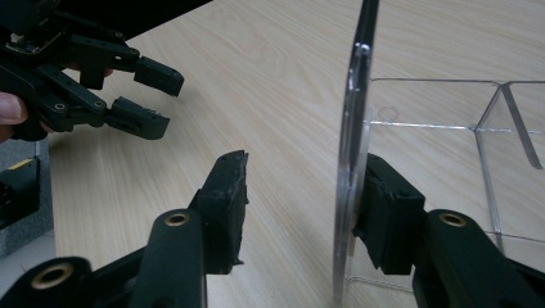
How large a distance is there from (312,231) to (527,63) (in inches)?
9.10

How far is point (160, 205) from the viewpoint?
0.212m

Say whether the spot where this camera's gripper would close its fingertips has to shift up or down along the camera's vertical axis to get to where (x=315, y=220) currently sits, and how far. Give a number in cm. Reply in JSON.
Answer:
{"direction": "down", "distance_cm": 3.7}

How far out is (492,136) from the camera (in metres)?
0.195

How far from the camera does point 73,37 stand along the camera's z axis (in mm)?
215

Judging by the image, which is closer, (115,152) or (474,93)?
(474,93)

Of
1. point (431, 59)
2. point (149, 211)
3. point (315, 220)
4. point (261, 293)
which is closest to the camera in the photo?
point (261, 293)

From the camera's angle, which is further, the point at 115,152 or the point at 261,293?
the point at 115,152

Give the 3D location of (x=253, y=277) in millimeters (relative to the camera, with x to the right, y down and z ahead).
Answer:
(-11, 75, 167)

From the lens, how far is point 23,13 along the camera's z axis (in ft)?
0.594

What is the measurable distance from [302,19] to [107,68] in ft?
0.743

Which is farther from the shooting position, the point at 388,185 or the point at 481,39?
the point at 481,39

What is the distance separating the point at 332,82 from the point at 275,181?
0.380 ft

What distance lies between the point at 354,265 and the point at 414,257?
0.317ft

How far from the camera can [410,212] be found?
2.73 inches

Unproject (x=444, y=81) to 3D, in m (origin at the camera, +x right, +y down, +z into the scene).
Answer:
(0.146, -0.062, 0.236)

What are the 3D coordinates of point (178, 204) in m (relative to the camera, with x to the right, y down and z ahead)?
(-0.071, 0.038, 0.210)

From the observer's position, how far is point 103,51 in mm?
225

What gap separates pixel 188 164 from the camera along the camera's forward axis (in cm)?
23.2

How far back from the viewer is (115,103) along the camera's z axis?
19.5 cm

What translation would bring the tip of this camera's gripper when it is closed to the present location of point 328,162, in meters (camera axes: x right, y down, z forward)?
(0.033, 0.000, 0.095)

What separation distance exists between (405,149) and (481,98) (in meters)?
0.081

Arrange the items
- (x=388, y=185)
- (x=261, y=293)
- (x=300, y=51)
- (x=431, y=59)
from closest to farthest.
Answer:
(x=388, y=185), (x=261, y=293), (x=431, y=59), (x=300, y=51)

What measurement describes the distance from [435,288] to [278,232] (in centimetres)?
12.3

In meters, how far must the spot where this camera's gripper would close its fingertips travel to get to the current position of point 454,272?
0.067

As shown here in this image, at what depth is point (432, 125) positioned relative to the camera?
21.1 cm

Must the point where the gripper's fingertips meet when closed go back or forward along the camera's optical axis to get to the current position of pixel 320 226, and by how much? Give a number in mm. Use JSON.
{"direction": "forward", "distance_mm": 67}
